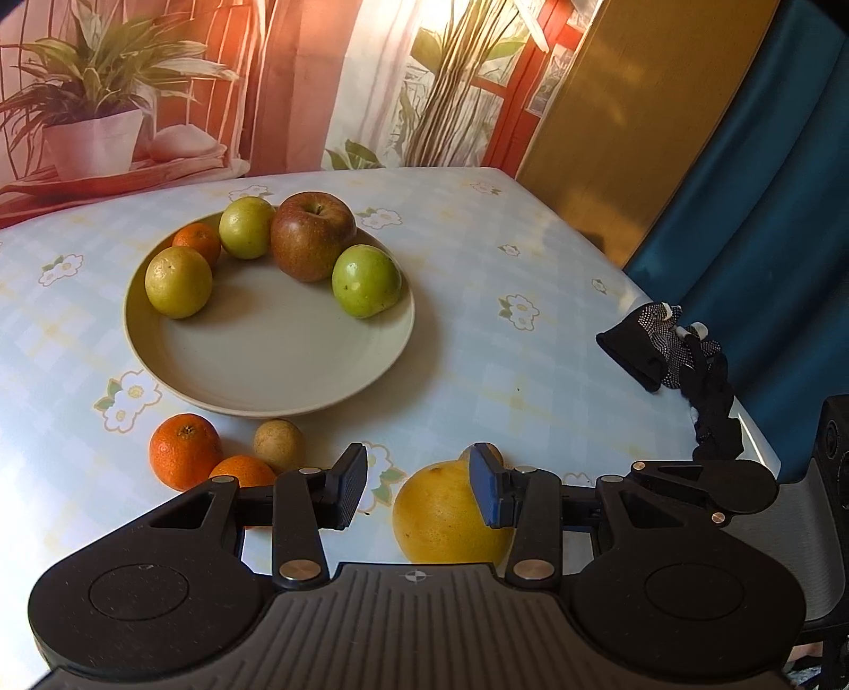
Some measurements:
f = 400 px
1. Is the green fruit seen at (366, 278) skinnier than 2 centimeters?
No.
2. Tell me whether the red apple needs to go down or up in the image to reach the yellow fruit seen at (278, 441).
Down.
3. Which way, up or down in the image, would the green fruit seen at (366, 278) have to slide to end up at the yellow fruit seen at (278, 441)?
Down.
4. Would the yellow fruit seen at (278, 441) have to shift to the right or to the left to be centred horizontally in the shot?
Right.
